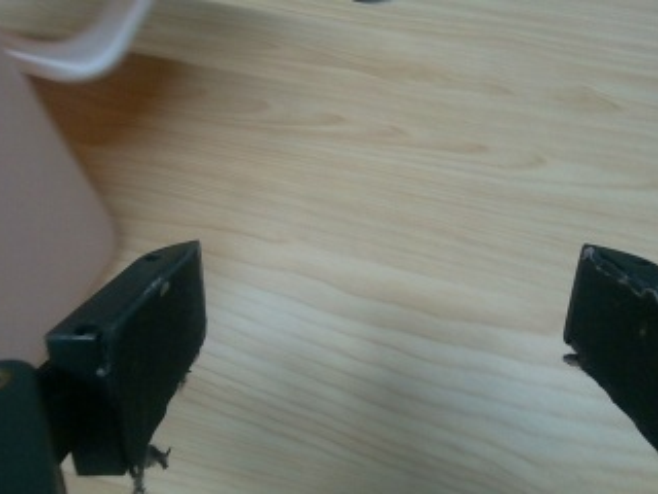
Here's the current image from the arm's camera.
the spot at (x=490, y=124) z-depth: 271 millimetres.
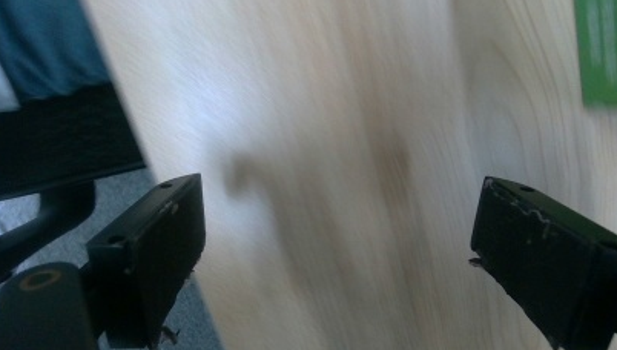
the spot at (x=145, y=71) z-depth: 121 millimetres.
